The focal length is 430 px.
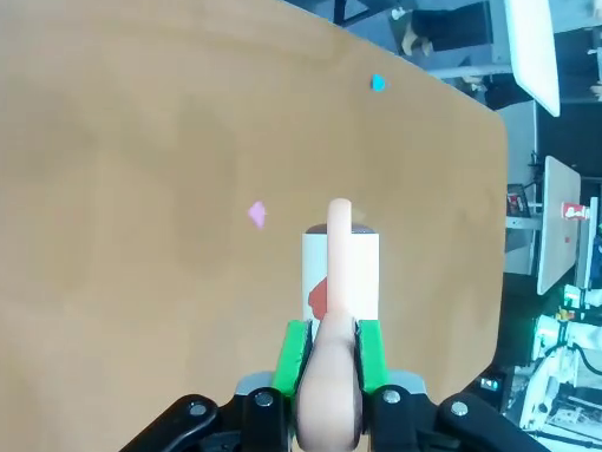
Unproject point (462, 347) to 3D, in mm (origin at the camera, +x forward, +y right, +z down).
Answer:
(781, 317, 241)

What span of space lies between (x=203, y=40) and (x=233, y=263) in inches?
7.66

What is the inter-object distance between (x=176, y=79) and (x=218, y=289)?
17.8 centimetres

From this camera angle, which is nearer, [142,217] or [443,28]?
[142,217]

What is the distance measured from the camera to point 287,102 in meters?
0.407

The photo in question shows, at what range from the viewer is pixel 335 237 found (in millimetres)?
191

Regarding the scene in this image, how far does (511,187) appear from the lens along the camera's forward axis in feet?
6.825

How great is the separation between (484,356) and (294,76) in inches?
30.79

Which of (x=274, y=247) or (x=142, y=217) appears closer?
(x=142, y=217)

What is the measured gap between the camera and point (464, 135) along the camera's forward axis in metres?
0.731

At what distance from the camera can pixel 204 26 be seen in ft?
1.090

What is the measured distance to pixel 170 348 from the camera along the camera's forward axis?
32.7 centimetres

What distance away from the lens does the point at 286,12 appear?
39.7 centimetres

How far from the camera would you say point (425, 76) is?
0.613 meters

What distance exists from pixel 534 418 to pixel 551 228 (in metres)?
0.962

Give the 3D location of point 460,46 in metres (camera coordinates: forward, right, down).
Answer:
(1.963, 0.811, -0.929)

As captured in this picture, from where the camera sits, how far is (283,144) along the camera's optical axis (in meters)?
0.408

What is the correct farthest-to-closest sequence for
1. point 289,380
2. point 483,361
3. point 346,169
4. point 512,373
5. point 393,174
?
1. point 512,373
2. point 483,361
3. point 393,174
4. point 346,169
5. point 289,380

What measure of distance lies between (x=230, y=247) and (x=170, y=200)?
0.072m

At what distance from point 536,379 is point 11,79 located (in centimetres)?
214.6

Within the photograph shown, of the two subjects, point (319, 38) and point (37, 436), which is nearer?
point (37, 436)

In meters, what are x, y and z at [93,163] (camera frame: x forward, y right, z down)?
(0.275, -0.146, -0.044)

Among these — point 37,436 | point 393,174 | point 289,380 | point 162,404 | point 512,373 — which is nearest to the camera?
point 289,380
